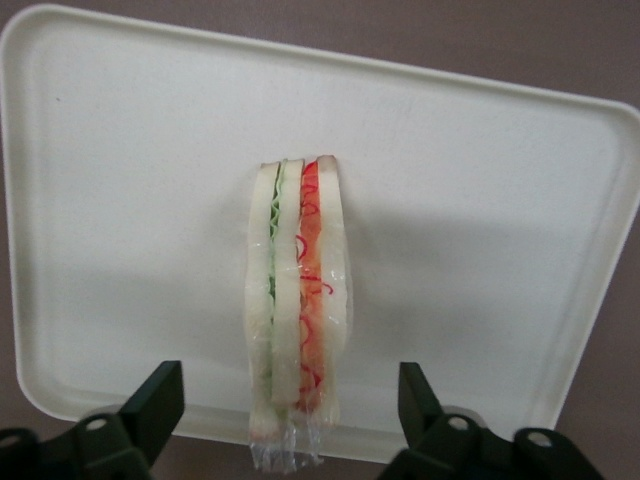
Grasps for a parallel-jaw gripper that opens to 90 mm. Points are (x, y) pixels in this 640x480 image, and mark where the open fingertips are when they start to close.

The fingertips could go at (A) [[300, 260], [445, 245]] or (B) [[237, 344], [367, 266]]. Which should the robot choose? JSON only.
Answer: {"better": "B", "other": "finger_hits_object"}

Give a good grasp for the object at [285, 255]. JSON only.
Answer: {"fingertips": [[231, 309], [367, 305]]}

